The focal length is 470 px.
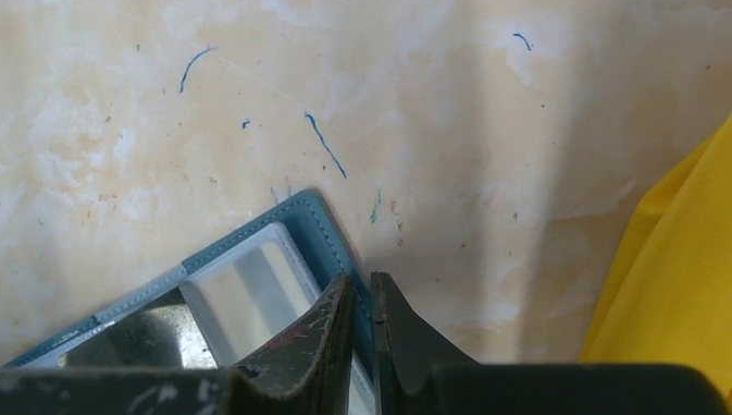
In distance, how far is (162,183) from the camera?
0.560ft

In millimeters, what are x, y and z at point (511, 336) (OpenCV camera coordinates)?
(45, 39, 142)

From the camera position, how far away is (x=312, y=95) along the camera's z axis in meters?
0.151

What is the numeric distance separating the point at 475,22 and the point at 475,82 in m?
0.017

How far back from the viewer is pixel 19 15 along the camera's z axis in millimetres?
180

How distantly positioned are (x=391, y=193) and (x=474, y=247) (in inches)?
1.21

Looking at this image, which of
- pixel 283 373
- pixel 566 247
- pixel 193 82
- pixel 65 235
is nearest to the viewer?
pixel 283 373

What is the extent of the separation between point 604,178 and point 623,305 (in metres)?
0.048

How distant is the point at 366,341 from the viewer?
15.4 centimetres

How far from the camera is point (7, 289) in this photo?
198 millimetres

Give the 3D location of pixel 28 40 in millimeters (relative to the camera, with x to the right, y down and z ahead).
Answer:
(-128, -63, 180)

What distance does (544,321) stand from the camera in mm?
139

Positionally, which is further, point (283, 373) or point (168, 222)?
point (168, 222)

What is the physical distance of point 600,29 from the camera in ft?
0.415

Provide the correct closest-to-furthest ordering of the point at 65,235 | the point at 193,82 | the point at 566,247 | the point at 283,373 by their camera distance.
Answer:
1. the point at 283,373
2. the point at 566,247
3. the point at 193,82
4. the point at 65,235

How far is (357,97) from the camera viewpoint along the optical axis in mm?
147

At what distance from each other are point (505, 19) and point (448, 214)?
0.191 feet

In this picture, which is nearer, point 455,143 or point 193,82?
point 455,143

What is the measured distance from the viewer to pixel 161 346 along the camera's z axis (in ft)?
0.575

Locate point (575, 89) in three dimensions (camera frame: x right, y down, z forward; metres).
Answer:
(0.058, -0.033, 0.130)

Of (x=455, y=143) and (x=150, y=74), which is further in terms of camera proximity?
(x=150, y=74)

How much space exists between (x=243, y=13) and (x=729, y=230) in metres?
0.144

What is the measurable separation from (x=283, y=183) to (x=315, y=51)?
0.143 ft
